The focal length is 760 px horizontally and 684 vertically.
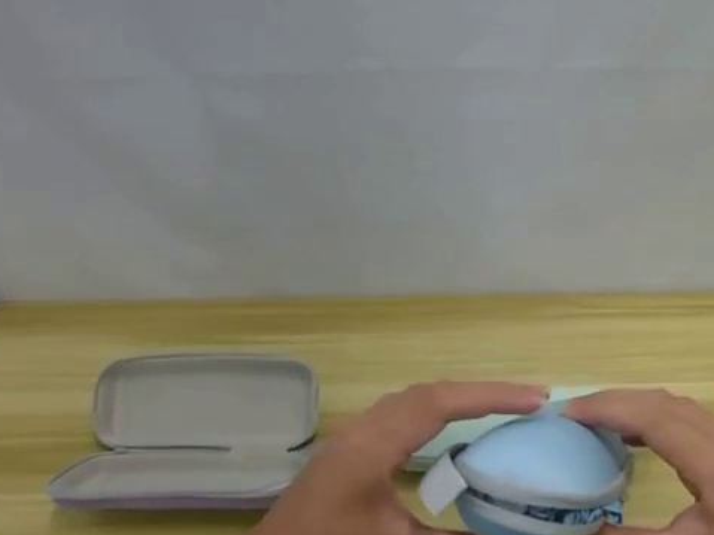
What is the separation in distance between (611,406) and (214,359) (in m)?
0.373

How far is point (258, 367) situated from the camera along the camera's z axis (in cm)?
63.7

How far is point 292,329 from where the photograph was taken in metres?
0.712

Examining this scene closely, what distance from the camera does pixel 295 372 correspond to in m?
0.635

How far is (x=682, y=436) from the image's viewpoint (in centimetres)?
33.6

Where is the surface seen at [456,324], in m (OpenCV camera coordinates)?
(0.092, 0.058, 0.701)

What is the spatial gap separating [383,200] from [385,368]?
165 mm

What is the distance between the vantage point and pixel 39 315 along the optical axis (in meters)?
0.773

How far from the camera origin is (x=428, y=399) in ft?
1.098

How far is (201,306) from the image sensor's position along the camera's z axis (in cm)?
75.3

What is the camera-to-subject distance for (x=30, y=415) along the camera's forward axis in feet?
2.302

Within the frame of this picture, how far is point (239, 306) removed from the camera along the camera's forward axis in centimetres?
74.7

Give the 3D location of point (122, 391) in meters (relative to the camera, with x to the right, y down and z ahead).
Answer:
(-0.188, 0.113, 0.642)

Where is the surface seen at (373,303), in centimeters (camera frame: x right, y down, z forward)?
(1.6, 3.8, 73.0)
